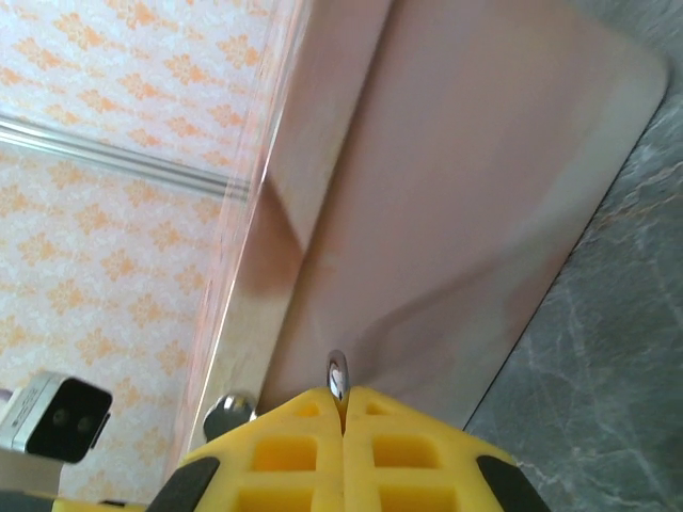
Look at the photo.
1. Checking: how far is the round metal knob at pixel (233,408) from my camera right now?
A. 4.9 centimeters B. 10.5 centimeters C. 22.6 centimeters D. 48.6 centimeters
B. 10.5 centimeters
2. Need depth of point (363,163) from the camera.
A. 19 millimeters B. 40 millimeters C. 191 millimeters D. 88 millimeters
D. 88 millimeters
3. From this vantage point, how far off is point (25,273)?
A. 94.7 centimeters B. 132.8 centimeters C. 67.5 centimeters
C. 67.5 centimeters
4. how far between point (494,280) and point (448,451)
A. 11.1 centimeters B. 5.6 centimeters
B. 5.6 centimeters
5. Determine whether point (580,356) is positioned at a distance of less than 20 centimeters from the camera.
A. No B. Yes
B. Yes
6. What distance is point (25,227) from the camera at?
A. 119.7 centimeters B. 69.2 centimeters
B. 69.2 centimeters
